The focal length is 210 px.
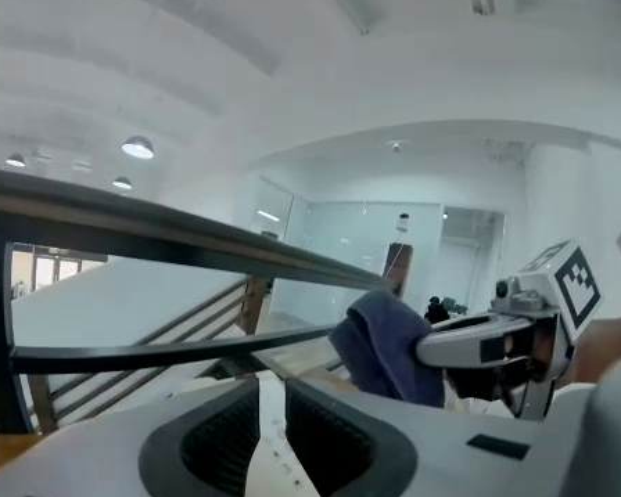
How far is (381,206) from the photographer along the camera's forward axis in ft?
13.15

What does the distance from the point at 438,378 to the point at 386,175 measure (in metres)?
4.36

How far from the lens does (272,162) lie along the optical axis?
9.781ft

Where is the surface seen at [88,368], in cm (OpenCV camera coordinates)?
(-30.3, 15.8, 15.8)

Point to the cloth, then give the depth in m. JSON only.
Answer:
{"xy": [387, 341], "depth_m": 0.175}

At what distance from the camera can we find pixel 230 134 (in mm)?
3565

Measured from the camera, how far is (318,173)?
488.3 cm

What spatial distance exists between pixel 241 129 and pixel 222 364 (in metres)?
3.71

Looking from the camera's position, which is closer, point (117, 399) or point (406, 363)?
point (406, 363)

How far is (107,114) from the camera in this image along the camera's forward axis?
3143 mm

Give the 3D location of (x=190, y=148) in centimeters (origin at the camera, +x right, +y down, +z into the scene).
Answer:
(-296.6, -269.4, 468.8)

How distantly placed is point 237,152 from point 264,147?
0.73m

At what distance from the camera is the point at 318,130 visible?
7.582 ft

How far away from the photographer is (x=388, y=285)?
3.965 feet

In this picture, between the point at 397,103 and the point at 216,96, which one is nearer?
the point at 397,103

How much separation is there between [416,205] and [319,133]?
2298 millimetres

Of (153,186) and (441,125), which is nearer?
(441,125)

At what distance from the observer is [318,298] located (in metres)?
4.24
